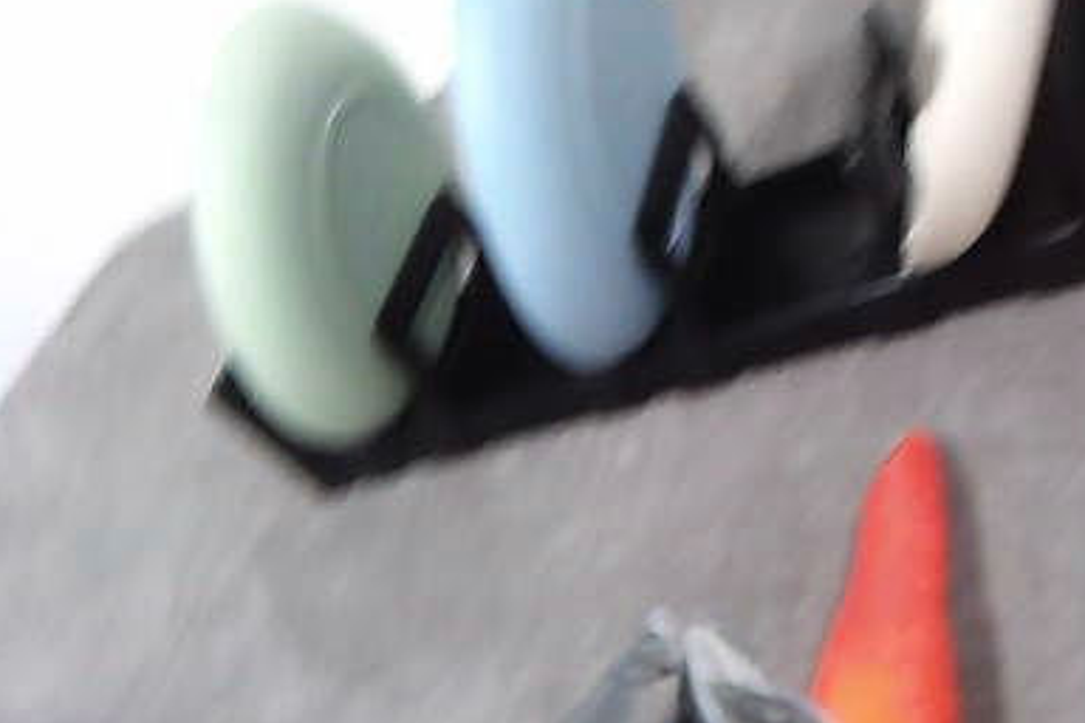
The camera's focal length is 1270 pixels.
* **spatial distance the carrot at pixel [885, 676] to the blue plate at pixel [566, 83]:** 22 centimetres
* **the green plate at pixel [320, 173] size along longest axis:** 17 centimetres
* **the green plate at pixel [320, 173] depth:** 52 centimetres
